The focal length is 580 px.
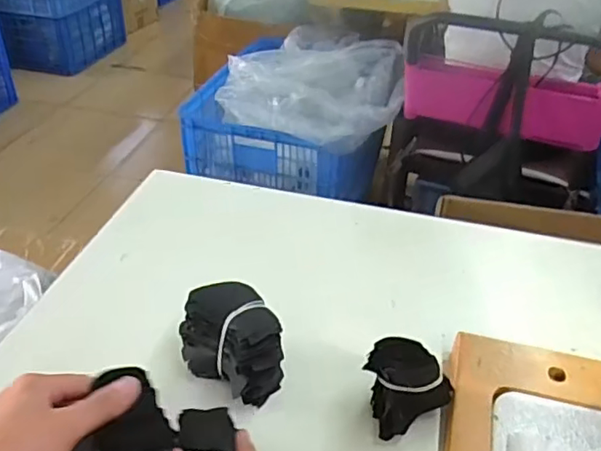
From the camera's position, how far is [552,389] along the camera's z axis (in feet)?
1.59

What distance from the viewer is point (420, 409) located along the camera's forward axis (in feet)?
1.52

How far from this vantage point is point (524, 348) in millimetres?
513

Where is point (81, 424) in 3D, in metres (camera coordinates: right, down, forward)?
(-0.140, 0.128, 0.373)

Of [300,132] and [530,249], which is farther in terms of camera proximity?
[300,132]

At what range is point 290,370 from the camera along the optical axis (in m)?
0.52

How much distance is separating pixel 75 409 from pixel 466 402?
299 mm

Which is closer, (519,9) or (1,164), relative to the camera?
(519,9)

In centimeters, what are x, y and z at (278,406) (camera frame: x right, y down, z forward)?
(-1.9, 15.3, 48.8)

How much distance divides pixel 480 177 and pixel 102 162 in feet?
5.34

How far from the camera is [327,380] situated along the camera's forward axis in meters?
0.51

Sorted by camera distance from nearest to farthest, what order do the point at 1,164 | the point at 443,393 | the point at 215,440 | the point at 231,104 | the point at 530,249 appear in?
the point at 215,440, the point at 443,393, the point at 530,249, the point at 231,104, the point at 1,164

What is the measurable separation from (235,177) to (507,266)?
2.908 feet

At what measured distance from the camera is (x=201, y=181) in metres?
0.78

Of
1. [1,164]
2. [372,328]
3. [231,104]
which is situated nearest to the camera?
[372,328]

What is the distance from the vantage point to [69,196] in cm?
219.0

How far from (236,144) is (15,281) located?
2.527ft

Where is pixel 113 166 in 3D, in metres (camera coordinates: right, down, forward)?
(-0.753, -0.238, 2.334)

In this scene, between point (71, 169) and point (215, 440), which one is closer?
point (215, 440)

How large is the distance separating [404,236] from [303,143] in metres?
0.66

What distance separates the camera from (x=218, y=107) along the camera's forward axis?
4.706 feet

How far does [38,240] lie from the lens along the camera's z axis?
99.8 centimetres

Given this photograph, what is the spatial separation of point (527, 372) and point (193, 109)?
3.626 ft
